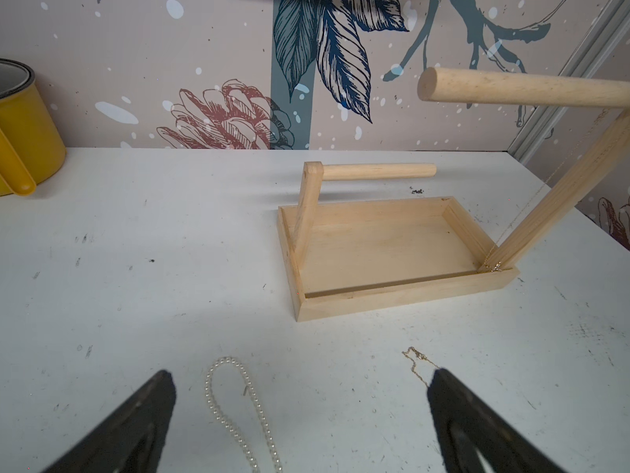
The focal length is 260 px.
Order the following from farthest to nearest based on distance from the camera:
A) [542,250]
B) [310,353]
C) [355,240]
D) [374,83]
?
[374,83], [542,250], [355,240], [310,353]

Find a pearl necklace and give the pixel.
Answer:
(219,415)

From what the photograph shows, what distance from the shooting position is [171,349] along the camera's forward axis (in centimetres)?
26.6

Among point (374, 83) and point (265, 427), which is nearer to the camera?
point (265, 427)

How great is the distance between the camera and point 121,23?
1.252 feet

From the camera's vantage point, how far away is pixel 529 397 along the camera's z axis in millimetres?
300

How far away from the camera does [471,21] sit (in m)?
0.508

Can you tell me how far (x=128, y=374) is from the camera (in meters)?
0.245

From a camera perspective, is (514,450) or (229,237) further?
(229,237)

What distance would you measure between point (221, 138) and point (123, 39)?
0.204m

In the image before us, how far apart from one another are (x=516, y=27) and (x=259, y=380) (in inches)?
28.86

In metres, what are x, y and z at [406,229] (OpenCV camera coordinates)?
(0.149, -0.011, 0.443)

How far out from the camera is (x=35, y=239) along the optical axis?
319 mm

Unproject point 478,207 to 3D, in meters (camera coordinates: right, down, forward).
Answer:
(0.309, -0.053, 0.522)

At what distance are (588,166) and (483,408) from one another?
0.311 metres

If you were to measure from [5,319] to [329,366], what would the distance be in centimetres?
33.7

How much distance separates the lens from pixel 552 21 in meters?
0.539

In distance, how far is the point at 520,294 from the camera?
39.4cm
